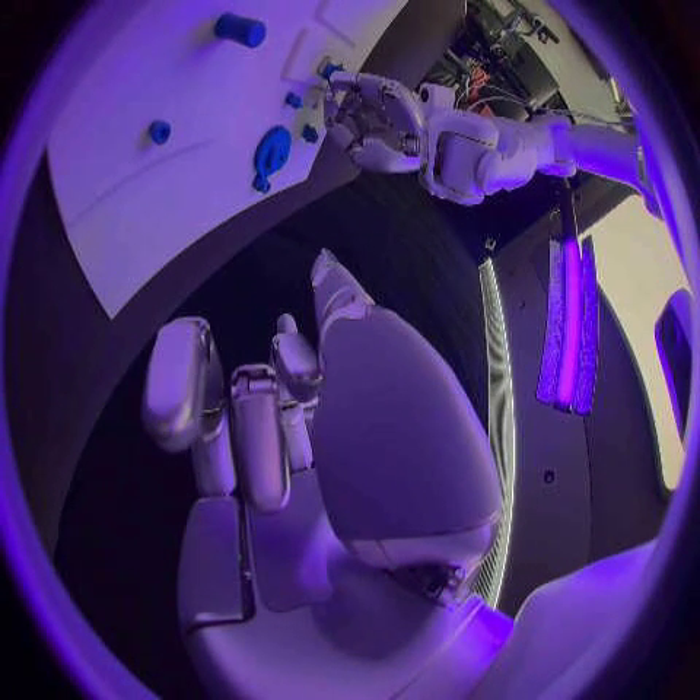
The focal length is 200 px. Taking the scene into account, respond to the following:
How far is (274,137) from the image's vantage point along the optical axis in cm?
17.7

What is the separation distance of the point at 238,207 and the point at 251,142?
0.085m

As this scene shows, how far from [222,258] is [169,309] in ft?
0.372

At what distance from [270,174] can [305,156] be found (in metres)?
0.108

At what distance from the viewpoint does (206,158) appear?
127 mm

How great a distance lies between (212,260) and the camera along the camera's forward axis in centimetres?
26.1

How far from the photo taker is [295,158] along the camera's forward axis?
26.2cm

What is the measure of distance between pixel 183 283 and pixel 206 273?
1.94 inches

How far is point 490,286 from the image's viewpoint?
214.3 cm

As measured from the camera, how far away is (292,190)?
13.68 inches

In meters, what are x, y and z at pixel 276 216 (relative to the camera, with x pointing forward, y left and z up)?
(0.367, 0.144, 0.228)

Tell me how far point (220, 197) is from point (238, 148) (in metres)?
0.054

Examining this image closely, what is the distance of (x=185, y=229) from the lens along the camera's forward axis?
16.4 cm

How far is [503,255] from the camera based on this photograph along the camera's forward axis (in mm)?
2185

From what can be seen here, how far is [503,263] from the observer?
6.960 ft

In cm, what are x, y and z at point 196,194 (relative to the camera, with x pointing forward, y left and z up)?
(14.6, 15.5, 13.1)

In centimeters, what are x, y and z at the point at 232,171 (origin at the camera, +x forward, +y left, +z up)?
(17.2, 13.1, 16.8)
